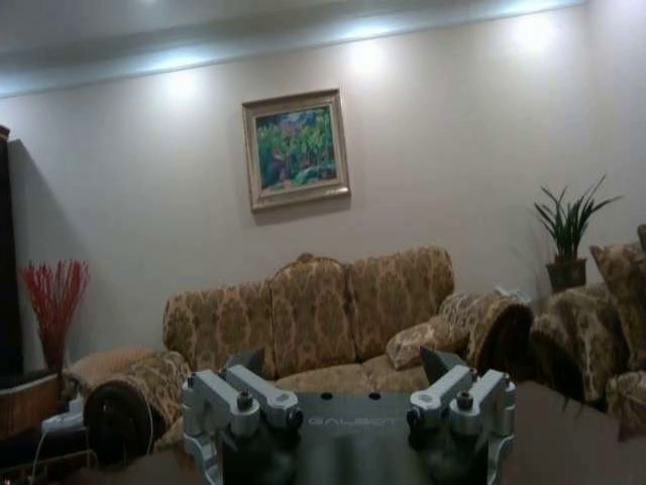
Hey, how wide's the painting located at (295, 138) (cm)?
I'd say 77.6 centimeters.
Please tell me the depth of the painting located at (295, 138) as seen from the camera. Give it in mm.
Roughly 2653 millimeters.
